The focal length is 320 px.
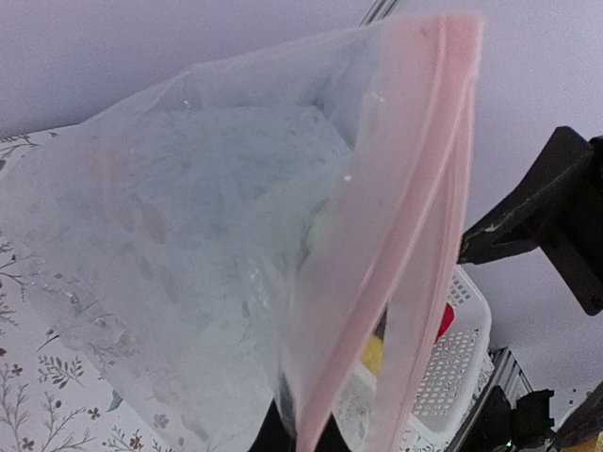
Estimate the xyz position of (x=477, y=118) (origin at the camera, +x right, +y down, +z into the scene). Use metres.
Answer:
(0.331, -0.192, 0.511)

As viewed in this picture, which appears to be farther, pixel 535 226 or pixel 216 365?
pixel 216 365

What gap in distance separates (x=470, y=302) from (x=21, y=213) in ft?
2.11

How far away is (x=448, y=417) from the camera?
0.968 ft

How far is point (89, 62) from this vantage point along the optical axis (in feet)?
1.13

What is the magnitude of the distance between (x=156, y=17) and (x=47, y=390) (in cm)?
47.1

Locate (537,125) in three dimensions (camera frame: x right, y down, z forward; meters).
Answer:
(0.410, -0.165, 0.429)

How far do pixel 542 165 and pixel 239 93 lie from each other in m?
0.51

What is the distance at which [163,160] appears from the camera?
440mm

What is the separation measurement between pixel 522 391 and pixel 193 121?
0.86 metres

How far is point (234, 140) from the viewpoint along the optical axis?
0.52m

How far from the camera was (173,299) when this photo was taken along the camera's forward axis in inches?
13.49

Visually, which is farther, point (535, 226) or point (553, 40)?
point (553, 40)

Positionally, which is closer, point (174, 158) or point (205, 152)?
point (174, 158)

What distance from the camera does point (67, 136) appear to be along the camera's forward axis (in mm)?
376

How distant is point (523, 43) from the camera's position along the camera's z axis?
399mm

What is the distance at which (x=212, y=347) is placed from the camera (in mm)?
331

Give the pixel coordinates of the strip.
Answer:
[396, 235]
